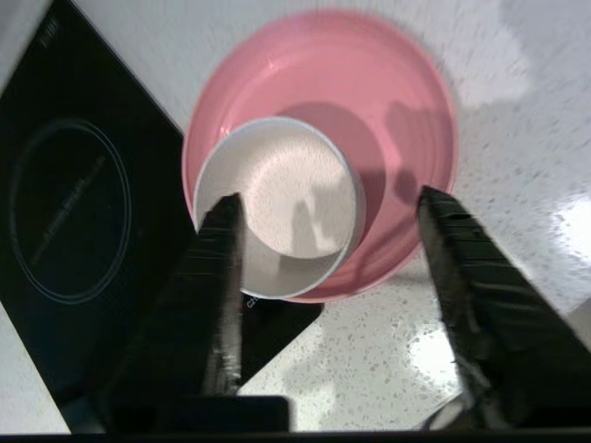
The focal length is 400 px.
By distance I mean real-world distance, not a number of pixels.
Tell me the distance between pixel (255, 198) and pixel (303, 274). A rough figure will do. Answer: 7 centimetres
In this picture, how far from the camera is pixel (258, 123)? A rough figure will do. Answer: 26 centimetres
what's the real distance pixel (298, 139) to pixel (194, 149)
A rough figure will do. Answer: 9 centimetres
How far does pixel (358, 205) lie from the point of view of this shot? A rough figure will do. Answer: 25 centimetres
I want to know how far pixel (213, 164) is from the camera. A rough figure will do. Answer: 27 centimetres
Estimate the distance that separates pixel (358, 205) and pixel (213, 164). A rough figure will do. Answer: 10 centimetres
